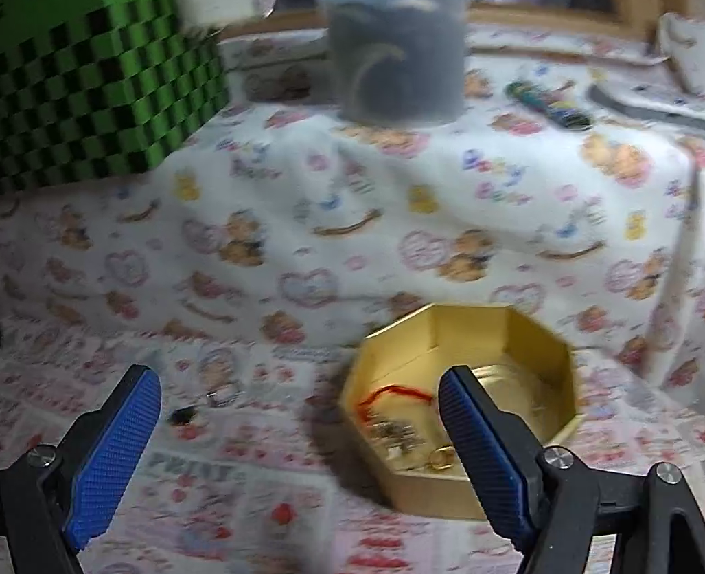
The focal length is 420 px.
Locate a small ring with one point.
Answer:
(222,399)

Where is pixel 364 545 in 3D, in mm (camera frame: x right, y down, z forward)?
(9, 124, 176)

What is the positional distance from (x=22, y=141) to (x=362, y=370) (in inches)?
9.70

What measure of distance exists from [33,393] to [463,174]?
1.068 ft

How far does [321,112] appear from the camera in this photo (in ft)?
0.787

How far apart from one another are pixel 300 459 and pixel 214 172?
0.547ft

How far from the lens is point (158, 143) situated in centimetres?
20.3

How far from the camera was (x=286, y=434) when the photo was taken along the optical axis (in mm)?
233

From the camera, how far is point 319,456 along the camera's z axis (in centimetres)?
22.1

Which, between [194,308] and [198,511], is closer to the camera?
[198,511]

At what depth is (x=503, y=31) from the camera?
25.7 centimetres

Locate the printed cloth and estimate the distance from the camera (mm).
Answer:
(246, 536), 179 mm

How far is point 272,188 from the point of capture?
0.223 metres

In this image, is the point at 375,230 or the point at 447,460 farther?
the point at 375,230

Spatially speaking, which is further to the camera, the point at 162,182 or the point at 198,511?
the point at 162,182

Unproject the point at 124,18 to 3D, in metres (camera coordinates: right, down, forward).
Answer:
(-0.109, -0.131, 0.154)

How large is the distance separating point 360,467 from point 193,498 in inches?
3.61

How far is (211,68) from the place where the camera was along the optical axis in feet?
0.849

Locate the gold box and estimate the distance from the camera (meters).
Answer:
(520, 357), 0.252 meters

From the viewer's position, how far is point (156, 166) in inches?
8.00
